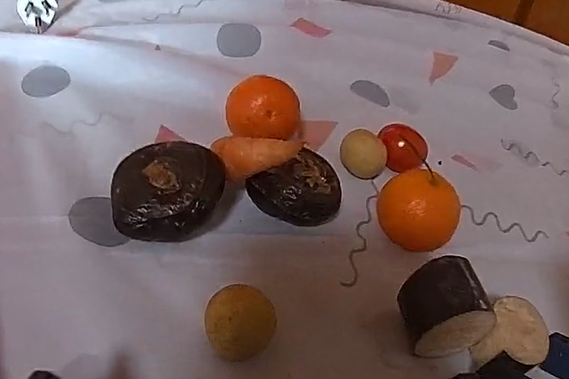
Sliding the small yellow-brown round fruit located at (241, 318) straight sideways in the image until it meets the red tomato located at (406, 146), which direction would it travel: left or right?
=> right
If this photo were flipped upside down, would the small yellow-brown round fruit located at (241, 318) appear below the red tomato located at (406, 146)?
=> no
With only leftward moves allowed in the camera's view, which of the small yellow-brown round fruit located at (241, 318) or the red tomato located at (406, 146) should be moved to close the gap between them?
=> the red tomato
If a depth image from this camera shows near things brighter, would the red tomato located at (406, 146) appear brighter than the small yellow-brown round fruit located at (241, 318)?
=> no
